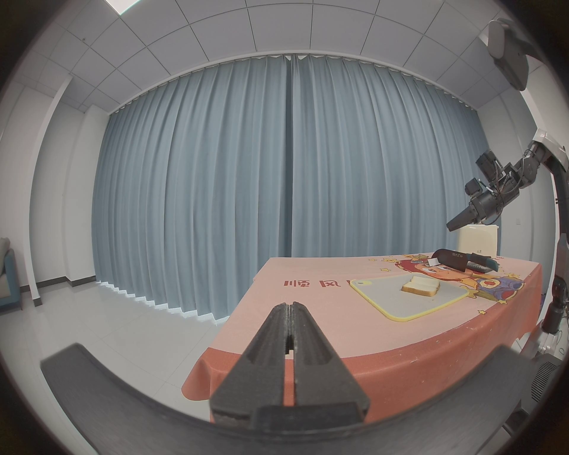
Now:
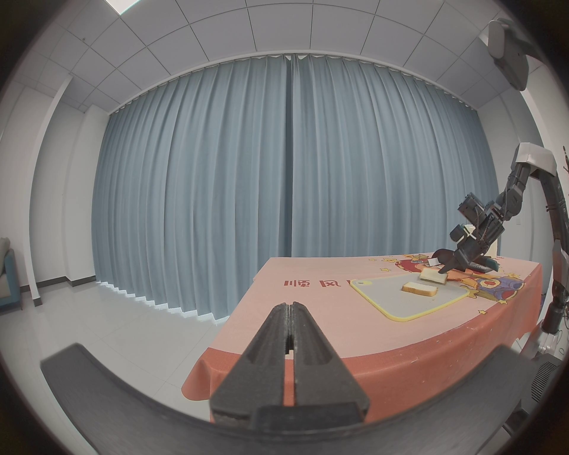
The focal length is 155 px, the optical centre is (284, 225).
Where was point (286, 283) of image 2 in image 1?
[286, 283]
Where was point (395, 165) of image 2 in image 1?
[395, 165]
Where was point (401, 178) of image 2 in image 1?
[400, 178]
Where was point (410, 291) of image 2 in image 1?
[409, 291]
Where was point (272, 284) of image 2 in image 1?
[272, 284]
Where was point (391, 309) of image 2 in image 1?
[391, 309]
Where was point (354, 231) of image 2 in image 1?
[354, 231]
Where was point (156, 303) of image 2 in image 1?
[156, 303]
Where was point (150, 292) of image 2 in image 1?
[151, 292]
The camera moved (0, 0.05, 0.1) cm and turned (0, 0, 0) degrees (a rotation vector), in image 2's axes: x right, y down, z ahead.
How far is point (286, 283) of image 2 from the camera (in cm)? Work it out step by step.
In image 1: (286, 283)
Lens distortion: small
Corrected for the turn = (286, 283) rotated by (0, 0, 0) degrees = (286, 283)
Disparity in x = 286 − 286 = 0 px, too small to triangulate
Depth by eye ≈ 38.6 cm
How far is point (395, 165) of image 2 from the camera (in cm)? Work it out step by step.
In image 1: (395, 165)
Lens distortion: too large to triangulate
Depth by eye ≈ 115.9 cm
